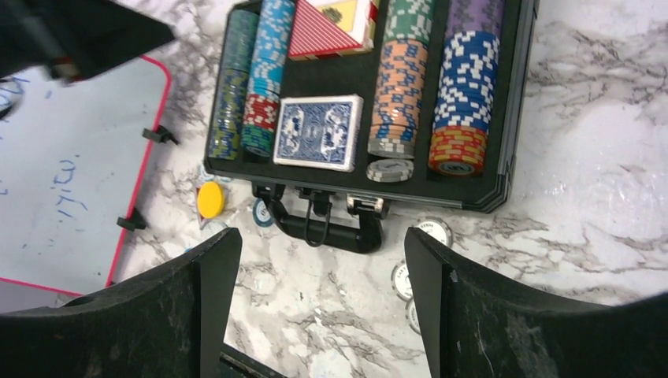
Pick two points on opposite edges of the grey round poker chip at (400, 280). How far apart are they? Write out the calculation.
True size ≈ 3.4 cm
Opposite edges: (397, 264), (404, 301)
Size in pixels = sqrt((404 - 397)^2 + (301 - 264)^2) = 38 px
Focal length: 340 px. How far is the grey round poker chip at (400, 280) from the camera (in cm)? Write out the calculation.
Distance from the camera = focal length * true size / size in pixels = 340 * 3.4 / 38 = 30.4 cm
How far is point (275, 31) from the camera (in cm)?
35.3
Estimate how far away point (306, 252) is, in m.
0.383
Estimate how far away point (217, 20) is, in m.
0.515
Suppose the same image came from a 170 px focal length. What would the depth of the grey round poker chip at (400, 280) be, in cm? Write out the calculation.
Distance from the camera = focal length * true size / size in pixels = 170 * 3.4 / 38 = 15.2 cm
